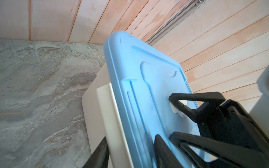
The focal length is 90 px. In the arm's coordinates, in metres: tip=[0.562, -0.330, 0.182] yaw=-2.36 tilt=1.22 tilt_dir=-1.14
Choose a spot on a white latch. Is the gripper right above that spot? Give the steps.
White latch: pixel (113, 116)
Going straight down, the gripper lands at: (130, 140)
Offset right in the image ~ -0.026 m
Offset up in the image ~ 0.016 m
Image right, in the arm's axes = (cos(yaw), sin(yaw)) = (cos(-2.36), sin(-2.36)) = (-0.710, -0.704)
Image up, in the arm's axes = (-sin(yaw), cos(yaw)) = (0.704, -0.710)
Move = offset right * image right + offset up * image up = -0.026 * (-0.710, -0.704) + 0.016 * (0.704, -0.710) = (0.030, 0.007) m
Target = tip + move = (0.562, -0.330) + (0.030, 0.007) = (0.592, -0.323) m
Length of the move = sqrt(0.030**2 + 0.007**2) = 0.031 m
Lined up (within 0.02 m)? 0.031 >= 0.02, so no
